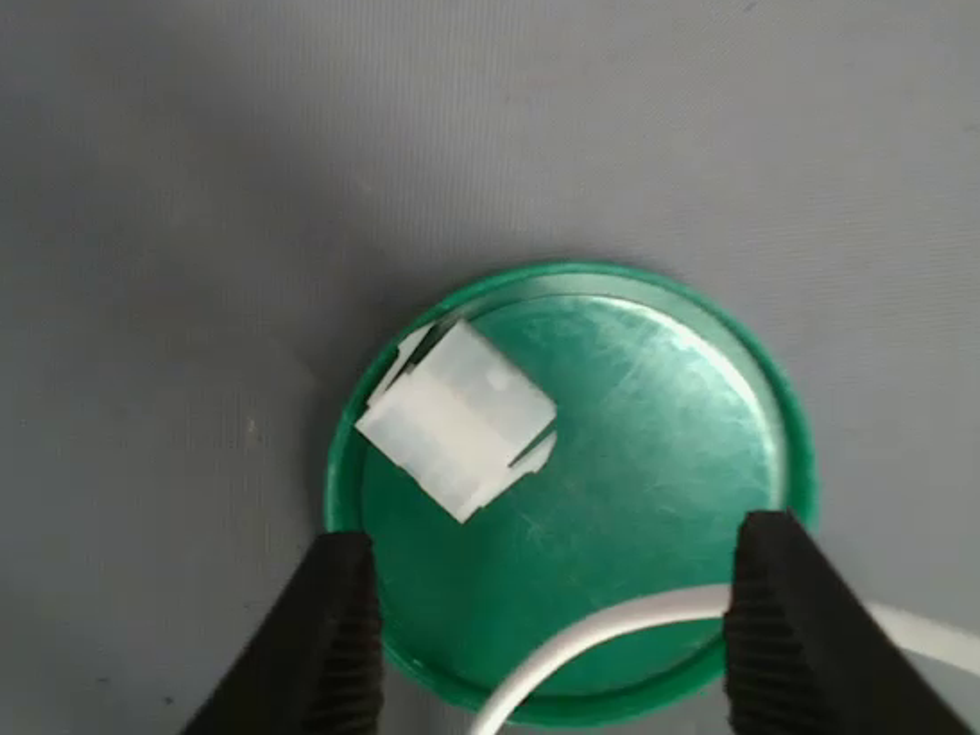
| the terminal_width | 1.2 inches |
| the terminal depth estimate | 7.7 inches |
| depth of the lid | 7.9 inches |
